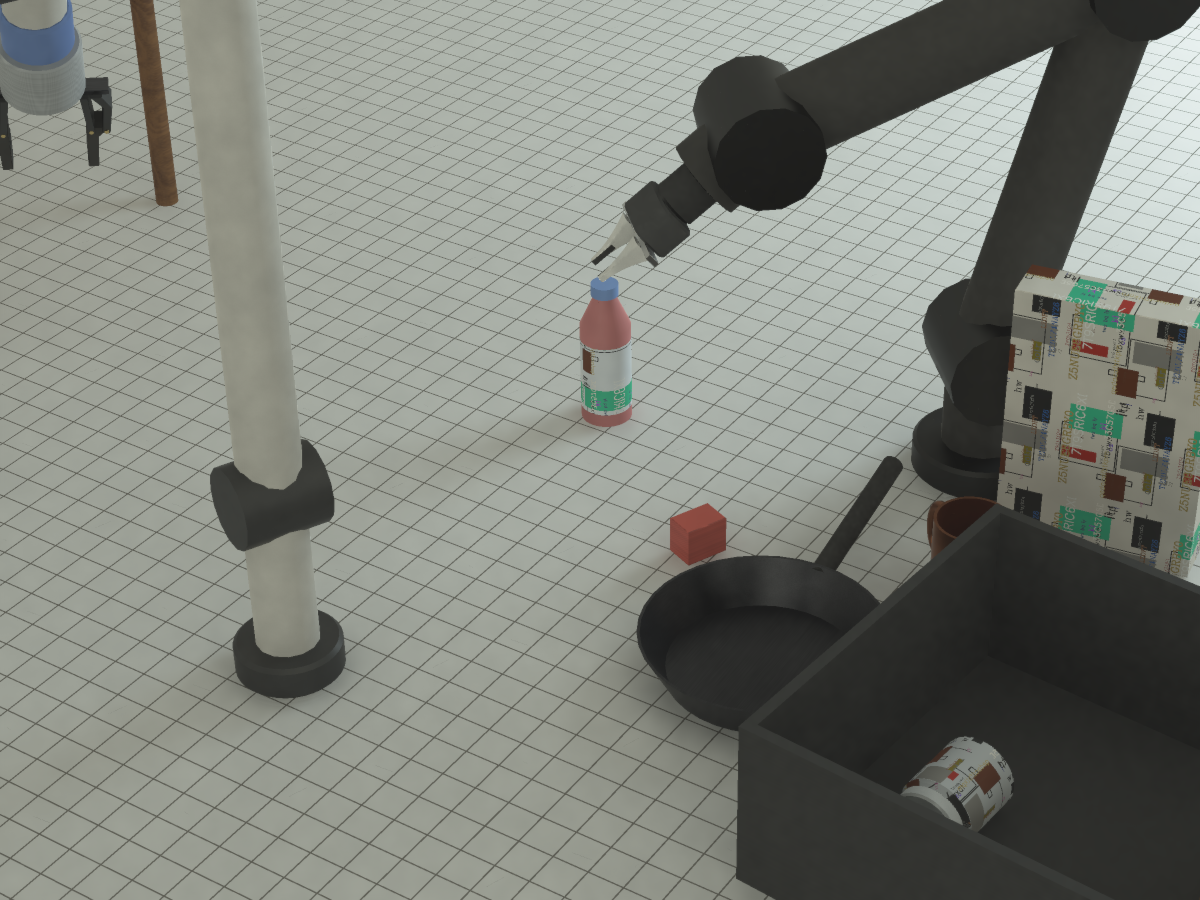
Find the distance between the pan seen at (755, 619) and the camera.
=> 2.5 meters
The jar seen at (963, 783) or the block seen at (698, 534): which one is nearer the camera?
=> the jar
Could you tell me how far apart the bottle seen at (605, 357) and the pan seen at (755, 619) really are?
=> 0.4 meters
